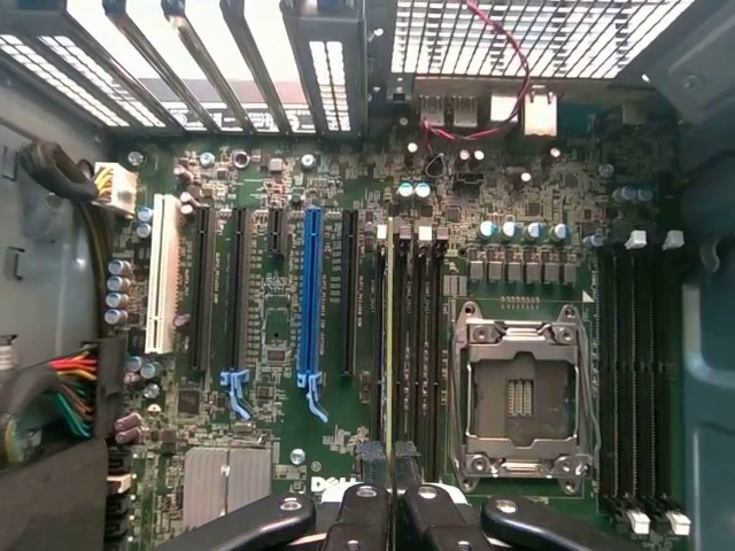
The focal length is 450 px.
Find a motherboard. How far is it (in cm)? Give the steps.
Location: (323, 299)
Opposite edges: (128, 338), (675, 336)
Size in the image = √((675 - 128)² + (338 - 336)²) = 547 px
Physical size ≈ 30.5 cm
Distance = focal length · physical size / size in the image = 450 · 30.5 / 547 = 25.1 cm
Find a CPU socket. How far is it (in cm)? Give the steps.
Location: (519, 381)
Opposite edges: (519, 477), (523, 320)
Size in the image = √((523 - 519)² + (477 - 320)²) = 157 px
Physical size ≈ 8.4 cm
Distance = focal length · physical size / size in the image = 450 · 8.4 / 157 = 24.1 cm
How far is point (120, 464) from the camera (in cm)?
24.1
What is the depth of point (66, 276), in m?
0.23
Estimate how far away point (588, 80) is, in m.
0.23
